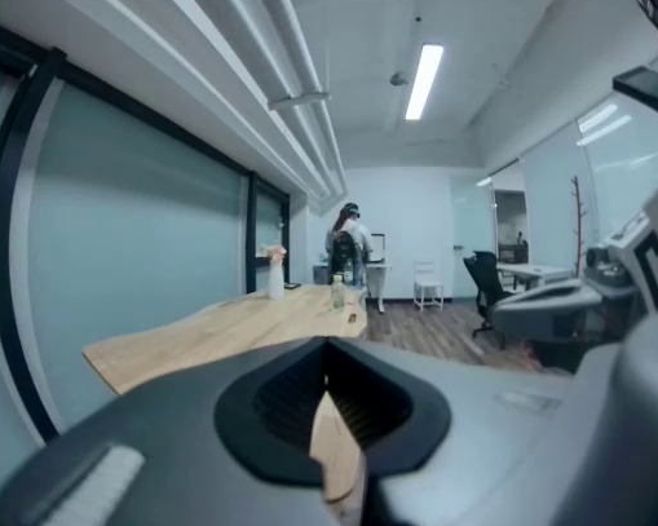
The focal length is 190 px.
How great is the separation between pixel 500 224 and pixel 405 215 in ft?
6.502

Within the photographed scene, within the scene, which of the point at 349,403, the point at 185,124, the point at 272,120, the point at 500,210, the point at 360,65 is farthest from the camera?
the point at 500,210

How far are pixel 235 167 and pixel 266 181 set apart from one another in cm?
54.3

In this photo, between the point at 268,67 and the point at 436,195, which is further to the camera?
the point at 436,195

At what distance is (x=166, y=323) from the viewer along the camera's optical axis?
0.973 meters

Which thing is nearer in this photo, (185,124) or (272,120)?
(185,124)

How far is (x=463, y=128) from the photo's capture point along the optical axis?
3050 millimetres

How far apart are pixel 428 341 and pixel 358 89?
11.860ft

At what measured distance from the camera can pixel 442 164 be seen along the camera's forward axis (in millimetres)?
3271

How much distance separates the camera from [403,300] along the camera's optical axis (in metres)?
3.530

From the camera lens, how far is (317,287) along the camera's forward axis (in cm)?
154.2

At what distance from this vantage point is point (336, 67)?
72.98 inches

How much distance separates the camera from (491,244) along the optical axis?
3.140 meters

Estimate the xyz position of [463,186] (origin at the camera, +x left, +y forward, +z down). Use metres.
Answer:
(-2.644, 3.210, -1.439)

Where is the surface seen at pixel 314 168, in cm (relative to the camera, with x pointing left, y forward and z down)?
(18.9, 243.5, -127.3)

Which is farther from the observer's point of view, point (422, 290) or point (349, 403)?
point (422, 290)

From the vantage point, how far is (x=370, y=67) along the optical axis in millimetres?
1831

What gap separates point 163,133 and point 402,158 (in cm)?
382.0

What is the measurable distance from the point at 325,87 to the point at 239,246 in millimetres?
2614

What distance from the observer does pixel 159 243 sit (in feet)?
3.040

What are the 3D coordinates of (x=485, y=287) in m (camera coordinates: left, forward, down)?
(-1.662, 1.775, 0.293)

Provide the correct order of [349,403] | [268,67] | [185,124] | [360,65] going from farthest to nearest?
[360,65] → [185,124] → [268,67] → [349,403]

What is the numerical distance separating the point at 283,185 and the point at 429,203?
2.719 m
